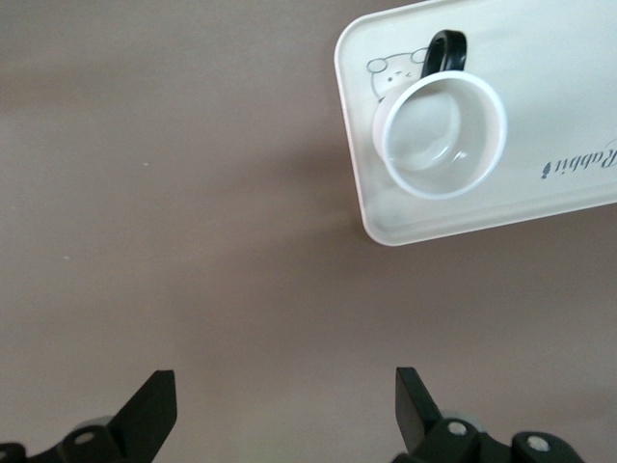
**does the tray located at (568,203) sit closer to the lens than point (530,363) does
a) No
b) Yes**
b)

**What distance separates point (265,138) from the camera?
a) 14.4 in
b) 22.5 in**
a)

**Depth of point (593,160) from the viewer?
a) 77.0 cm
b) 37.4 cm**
b)

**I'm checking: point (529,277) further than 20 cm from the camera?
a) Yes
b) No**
a)

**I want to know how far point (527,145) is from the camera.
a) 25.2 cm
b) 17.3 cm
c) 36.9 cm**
c)

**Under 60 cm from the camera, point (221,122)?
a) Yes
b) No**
a)

